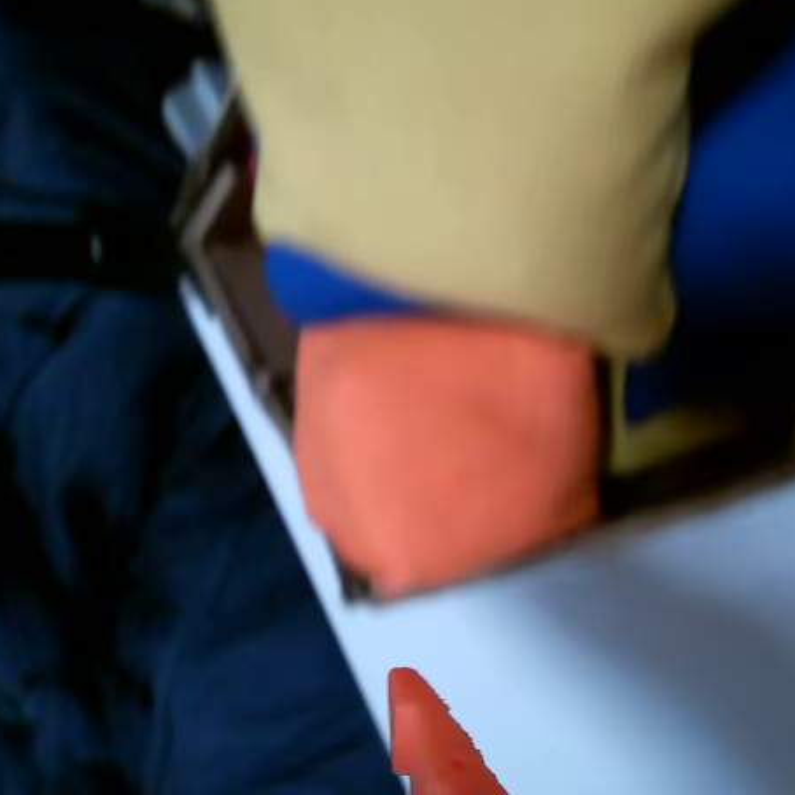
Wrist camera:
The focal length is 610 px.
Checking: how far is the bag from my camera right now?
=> About 0.085 m
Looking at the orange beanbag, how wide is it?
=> About 0.068 m
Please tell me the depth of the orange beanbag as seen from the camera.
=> About 0.119 m
